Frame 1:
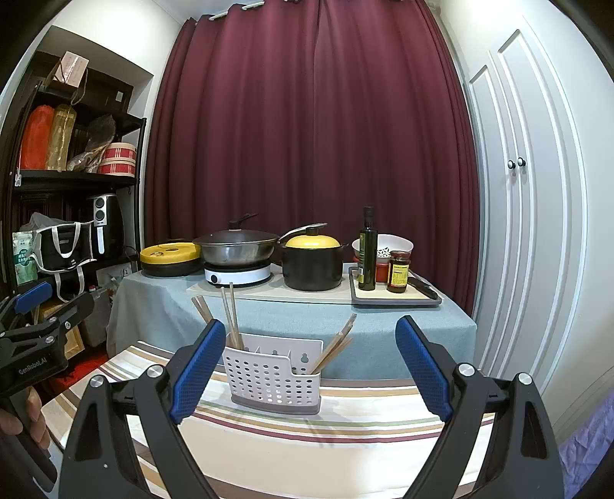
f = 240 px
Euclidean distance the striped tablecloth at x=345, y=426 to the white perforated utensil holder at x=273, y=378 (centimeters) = 16.5
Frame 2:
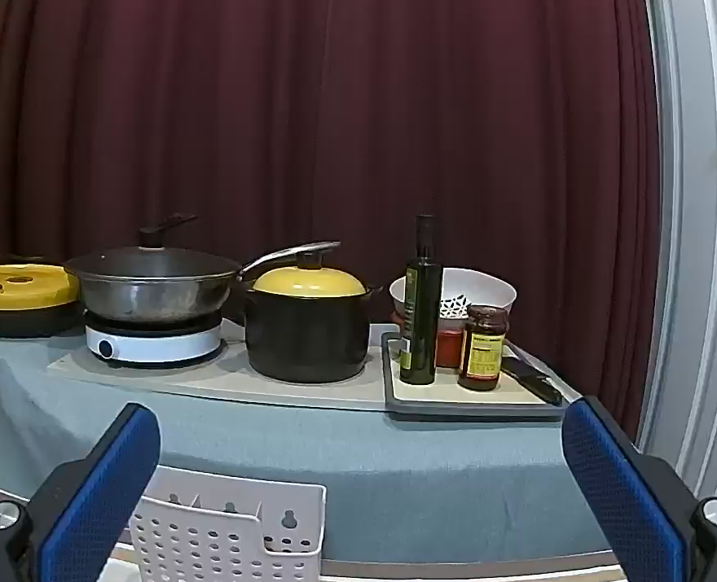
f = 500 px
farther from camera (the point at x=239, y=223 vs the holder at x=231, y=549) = point at x=239, y=223
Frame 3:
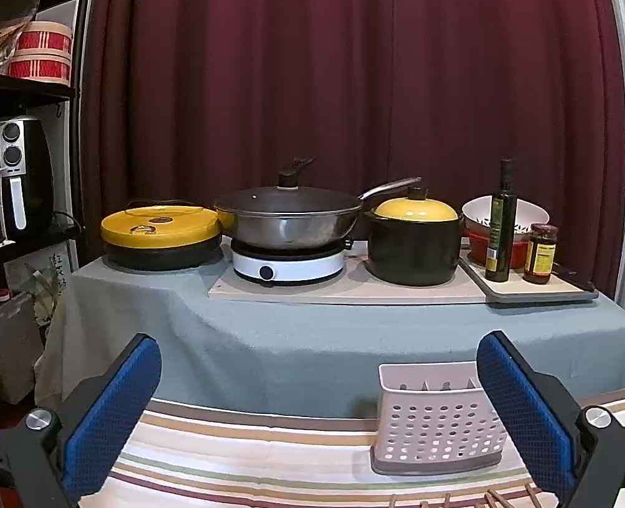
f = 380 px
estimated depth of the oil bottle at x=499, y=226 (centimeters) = 74.6
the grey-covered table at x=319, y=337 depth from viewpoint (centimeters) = 68.3
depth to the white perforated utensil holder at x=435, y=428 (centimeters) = 41.6
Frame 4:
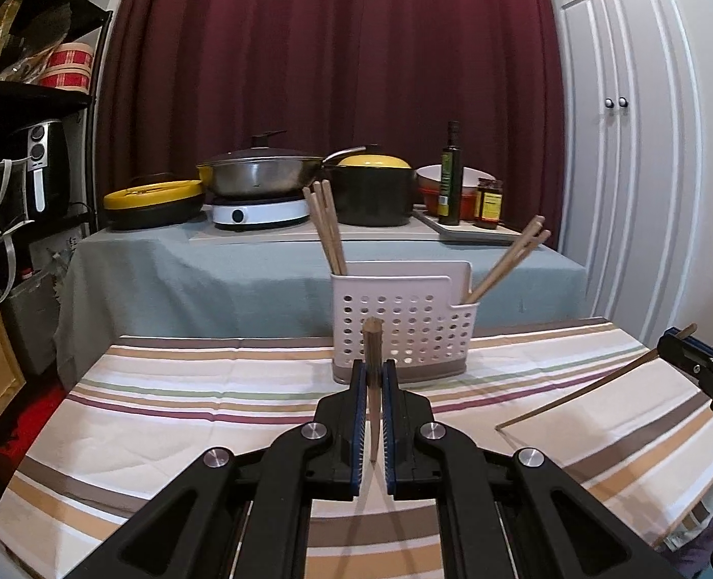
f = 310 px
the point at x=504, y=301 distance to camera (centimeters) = 63.8
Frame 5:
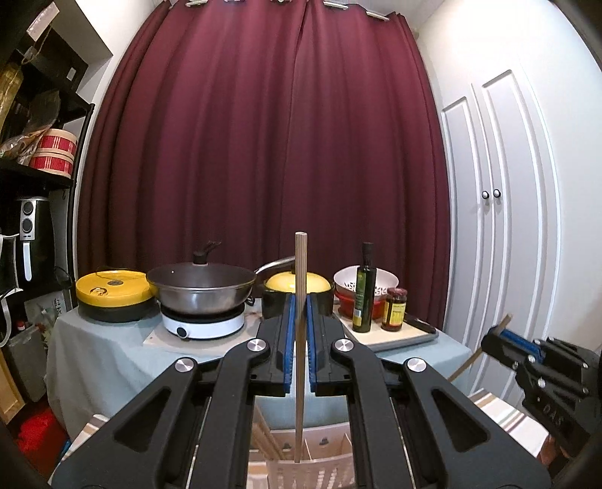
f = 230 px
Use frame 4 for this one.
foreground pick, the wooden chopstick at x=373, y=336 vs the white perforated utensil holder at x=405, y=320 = wooden chopstick
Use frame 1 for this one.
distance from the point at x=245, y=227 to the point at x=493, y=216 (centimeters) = 120.9
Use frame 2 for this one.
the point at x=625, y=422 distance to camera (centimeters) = 99.6
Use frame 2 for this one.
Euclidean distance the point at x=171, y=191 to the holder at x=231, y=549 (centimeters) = 95.2
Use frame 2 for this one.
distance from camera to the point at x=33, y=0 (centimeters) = 98.3
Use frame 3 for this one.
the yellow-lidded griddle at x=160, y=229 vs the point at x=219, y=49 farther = point at x=219, y=49
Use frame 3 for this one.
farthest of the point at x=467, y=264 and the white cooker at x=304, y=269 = point at x=467, y=264
